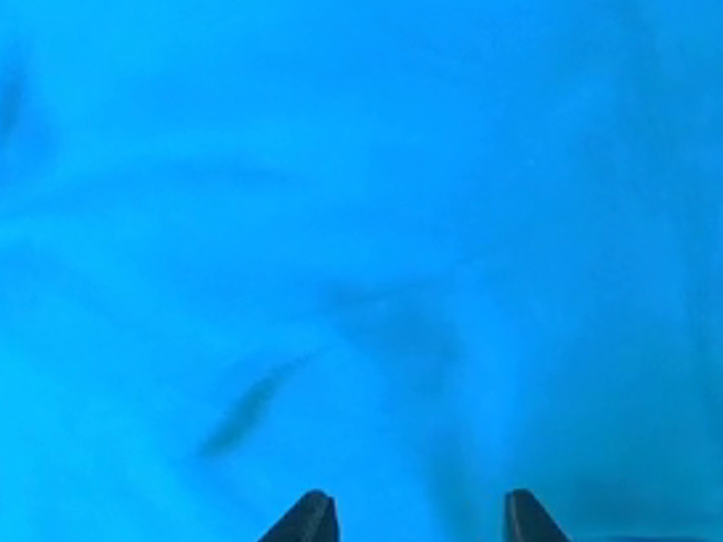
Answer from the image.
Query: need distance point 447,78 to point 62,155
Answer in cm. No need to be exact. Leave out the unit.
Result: 9
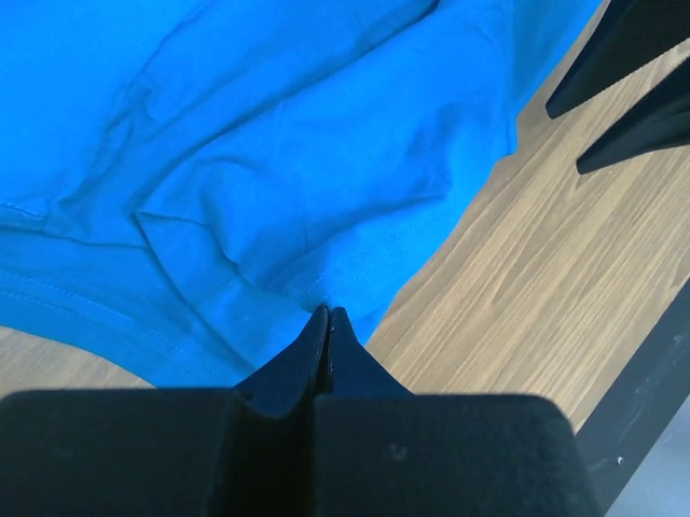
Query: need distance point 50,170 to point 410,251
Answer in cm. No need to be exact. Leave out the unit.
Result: 14
